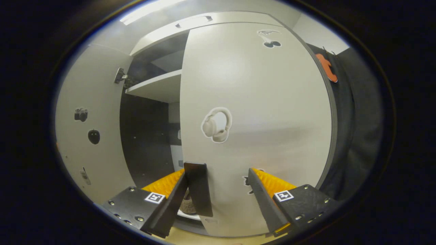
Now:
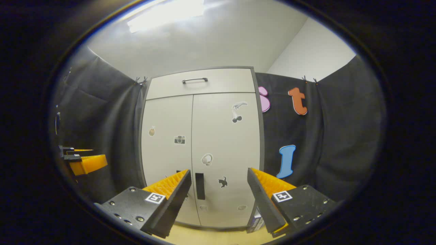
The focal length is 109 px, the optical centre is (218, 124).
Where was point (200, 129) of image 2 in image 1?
[200, 62]
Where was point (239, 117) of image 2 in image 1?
[276, 43]
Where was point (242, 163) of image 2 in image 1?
[300, 133]
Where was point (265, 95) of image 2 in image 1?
hidden
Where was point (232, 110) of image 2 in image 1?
[259, 35]
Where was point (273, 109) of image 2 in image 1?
hidden
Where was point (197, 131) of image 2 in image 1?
[193, 68]
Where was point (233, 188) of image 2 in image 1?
hidden
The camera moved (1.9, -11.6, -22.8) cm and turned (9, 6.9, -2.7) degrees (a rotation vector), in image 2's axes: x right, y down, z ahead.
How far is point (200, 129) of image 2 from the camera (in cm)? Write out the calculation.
Same point in image 1: (200, 62)
Lens distortion: too large to triangulate
Estimated depth ≈ 40.2 cm
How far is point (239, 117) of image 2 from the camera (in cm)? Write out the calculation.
Same point in image 1: (276, 43)
Lens distortion: too large to triangulate
Estimated depth ≈ 40.0 cm
